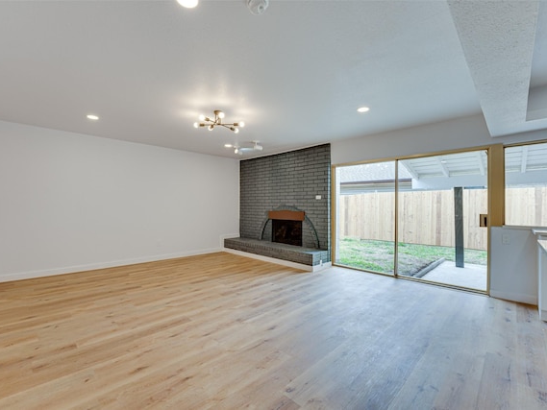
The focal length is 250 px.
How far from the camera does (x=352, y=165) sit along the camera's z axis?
4.93 m

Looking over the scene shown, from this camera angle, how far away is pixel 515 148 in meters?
3.45

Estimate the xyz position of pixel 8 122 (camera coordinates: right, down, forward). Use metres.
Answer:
(-4.21, -1.31, 3.76)

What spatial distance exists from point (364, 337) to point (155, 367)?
6.05 feet

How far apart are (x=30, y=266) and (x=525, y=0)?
6.23 metres

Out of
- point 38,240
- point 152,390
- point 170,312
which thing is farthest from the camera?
point 38,240

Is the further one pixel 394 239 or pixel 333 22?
pixel 394 239

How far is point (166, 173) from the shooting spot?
5.59 m

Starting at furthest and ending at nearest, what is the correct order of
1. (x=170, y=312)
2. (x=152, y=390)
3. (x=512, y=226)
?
(x=512, y=226)
(x=170, y=312)
(x=152, y=390)

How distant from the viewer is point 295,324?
2.61 meters

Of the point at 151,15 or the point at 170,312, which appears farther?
the point at 170,312

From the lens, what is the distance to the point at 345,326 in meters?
2.57

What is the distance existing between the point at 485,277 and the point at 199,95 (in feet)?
15.2

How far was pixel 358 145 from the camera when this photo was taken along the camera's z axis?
4754mm

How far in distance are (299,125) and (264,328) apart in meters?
2.98

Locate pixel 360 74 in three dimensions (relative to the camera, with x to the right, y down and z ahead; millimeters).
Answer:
(837, -1261, 2420)

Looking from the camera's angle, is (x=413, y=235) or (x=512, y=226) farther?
(x=413, y=235)

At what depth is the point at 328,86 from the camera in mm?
2671

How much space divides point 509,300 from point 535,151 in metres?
1.98

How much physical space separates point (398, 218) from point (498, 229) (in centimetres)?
128

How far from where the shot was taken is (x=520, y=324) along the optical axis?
8.92 feet

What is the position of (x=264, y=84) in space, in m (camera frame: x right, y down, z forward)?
(-0.10, -1.28, 2.63)

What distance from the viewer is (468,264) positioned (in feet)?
12.8
